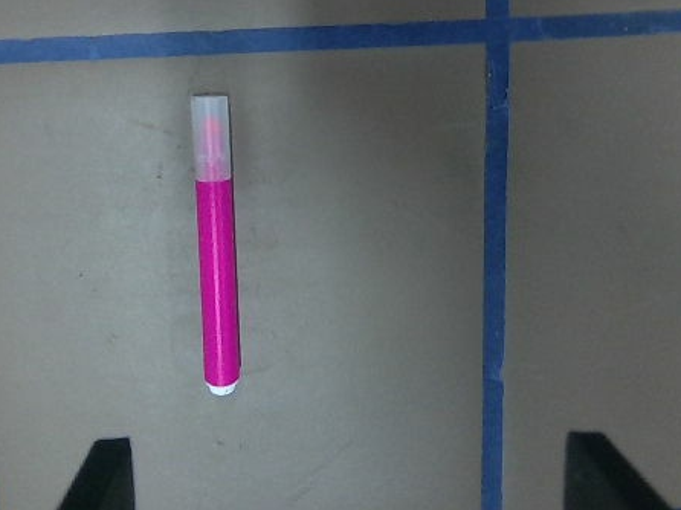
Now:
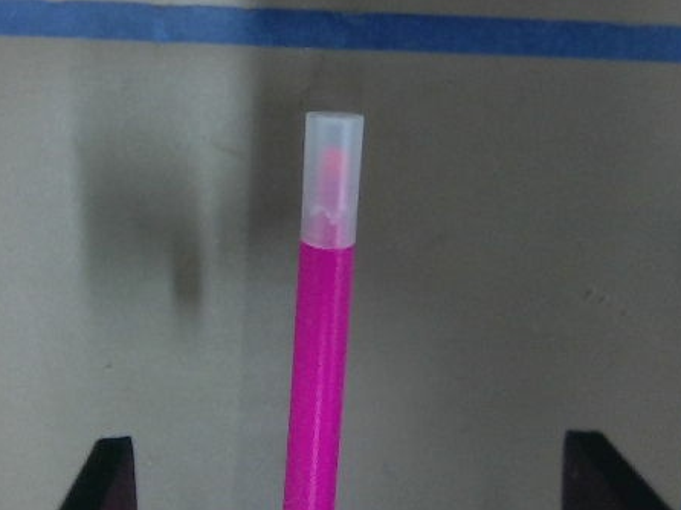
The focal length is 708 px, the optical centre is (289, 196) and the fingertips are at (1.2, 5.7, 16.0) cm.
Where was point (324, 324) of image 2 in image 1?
[214, 229]
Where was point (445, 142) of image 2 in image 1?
[284, 110]
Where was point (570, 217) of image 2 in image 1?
[375, 153]
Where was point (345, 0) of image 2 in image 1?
[211, 23]
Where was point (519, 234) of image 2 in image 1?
[343, 167]
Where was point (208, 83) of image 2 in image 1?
[128, 84]
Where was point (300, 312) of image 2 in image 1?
[200, 226]
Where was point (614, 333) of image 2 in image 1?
[418, 229]
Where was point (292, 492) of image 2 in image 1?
[208, 346]
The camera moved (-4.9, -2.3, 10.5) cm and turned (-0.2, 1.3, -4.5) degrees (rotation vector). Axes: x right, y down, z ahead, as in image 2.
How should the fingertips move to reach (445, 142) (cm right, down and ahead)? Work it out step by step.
Match in image 1: (284, 110)
Lens distortion: small
Without the rotation = (284, 110) rotated by (0.2, -1.3, 4.5) degrees = (275, 107)
Parallax in x = 275 - 445 = -170 px
Pixels from centre = 275 - 289 = -14 px
Depth = (focal length * move right - pixels from centre * move ahead) / parallax = (708 * (-4.9) - (-14) * 10.5) / (-170) = (-3469.2 - (-147)) / (-170) = -3322.2 / (-170) = 19.5 cm
Right of the camera = (x - centre x) * depth / focal length = (445 - 289) * 19.5 / 708 = 4.3 cm
Down from the camera = (y - centre y) * depth / focal length = (142 - 196) * 19.5 / 708 = -1.5 cm
Offset = (right, down, depth) - fingertips = (4.3, -1.5, 19.5) - (1.2, 5.7, 16.0) = (3.1, -7.2, 3.5) cm
Is that point where the fingertips would close? no
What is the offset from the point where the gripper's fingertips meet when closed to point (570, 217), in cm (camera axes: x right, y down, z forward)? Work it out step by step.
Match in image 1: (375, 153)
Lens distortion: small
Without the rotation = (375, 153) rotated by (0.2, -1.3, 4.5) degrees = (362, 157)
Parallax in x = 362 - 570 = -208 px
Pixels from centre = 362 - 289 = 73 px
Depth = (focal length * move right - pixels from centre * move ahead) / parallax = (708 * (-4.9) - 73 * 10.5) / (-208) = (-3469.2 - 766.5) / (-208) = -4235.7 / (-208) = 20.4 cm
Right of the camera = (x - centre x) * depth / focal length = (570 - 289) * 20.4 / 708 = 8.1 cm
Down from the camera = (y - centre y) * depth / focal length = (217 - 196) * 20.4 / 708 = 0.6 cm
Offset = (right, down, depth) - fingertips = (8.1, 0.6, 20.4) - (1.2, 5.7, 16.0) = (6.9, -5.1, 4.4) cm
Is that point where the fingertips would close? no
